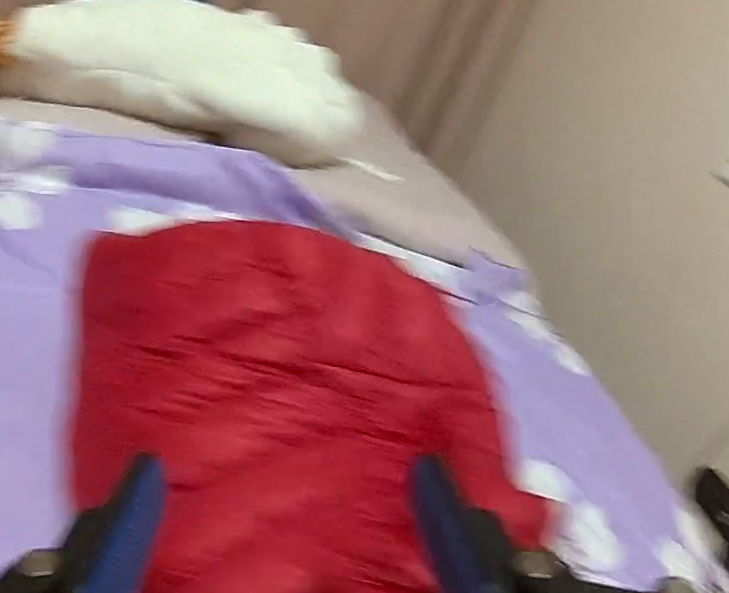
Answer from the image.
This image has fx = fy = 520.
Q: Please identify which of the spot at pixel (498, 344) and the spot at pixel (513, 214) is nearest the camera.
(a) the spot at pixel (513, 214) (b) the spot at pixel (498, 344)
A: b
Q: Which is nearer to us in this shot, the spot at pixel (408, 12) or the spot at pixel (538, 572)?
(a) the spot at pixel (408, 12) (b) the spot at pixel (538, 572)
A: b
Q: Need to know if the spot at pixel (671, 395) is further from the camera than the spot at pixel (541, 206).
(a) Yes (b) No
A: b
